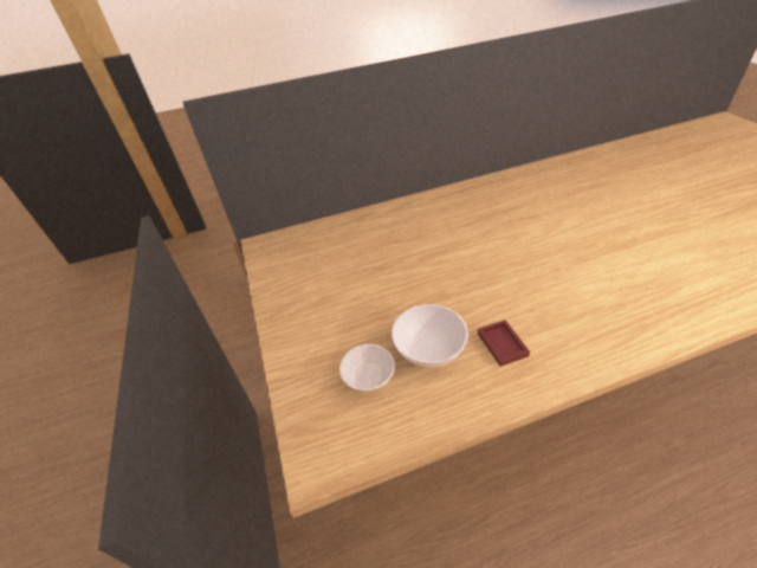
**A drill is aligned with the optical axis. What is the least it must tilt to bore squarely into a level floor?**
47 deg

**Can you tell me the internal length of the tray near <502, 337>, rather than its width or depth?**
3 inches

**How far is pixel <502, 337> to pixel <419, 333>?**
6 inches

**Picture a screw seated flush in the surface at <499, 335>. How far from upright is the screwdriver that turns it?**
0 deg

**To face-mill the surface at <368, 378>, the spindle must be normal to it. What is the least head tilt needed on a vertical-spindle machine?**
0 deg

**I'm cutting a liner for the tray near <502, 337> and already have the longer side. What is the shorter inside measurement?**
2 inches

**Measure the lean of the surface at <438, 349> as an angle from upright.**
89 deg

